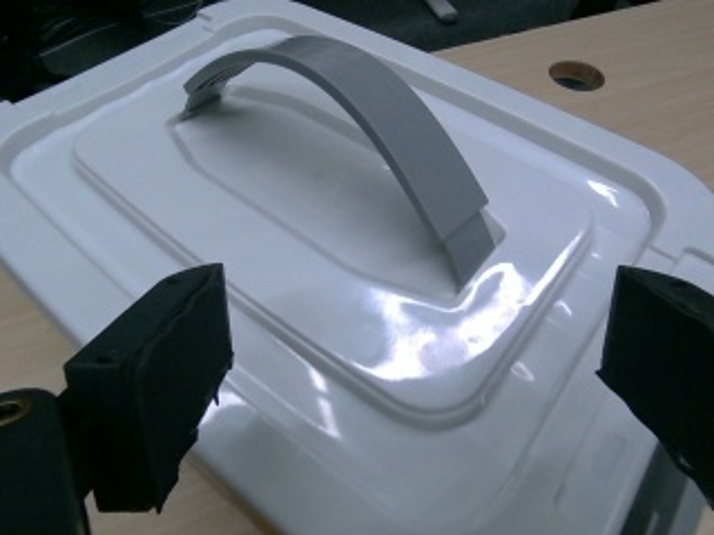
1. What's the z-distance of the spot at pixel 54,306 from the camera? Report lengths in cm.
13.5 centimeters or so.
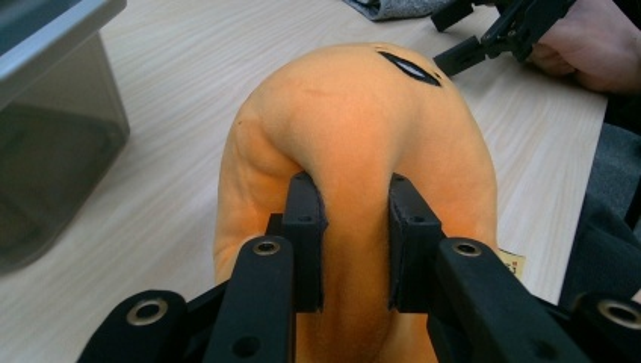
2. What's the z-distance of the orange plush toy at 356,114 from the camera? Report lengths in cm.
9.0 centimeters or so.
